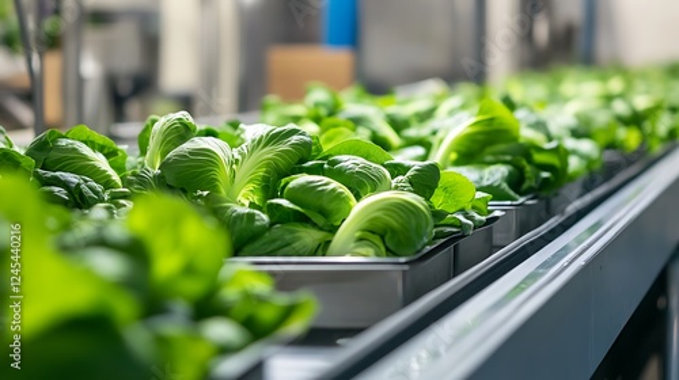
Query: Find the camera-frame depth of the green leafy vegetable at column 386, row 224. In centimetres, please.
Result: around 214.9 centimetres
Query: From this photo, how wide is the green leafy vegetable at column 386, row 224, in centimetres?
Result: around 8.4 centimetres
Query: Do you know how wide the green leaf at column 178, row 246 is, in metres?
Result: around 0.074 metres
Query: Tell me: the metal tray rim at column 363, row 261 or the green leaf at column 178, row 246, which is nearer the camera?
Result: the green leaf
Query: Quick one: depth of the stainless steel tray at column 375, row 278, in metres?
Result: around 2.027 metres
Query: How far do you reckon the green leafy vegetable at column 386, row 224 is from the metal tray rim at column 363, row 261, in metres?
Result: around 0.109 metres
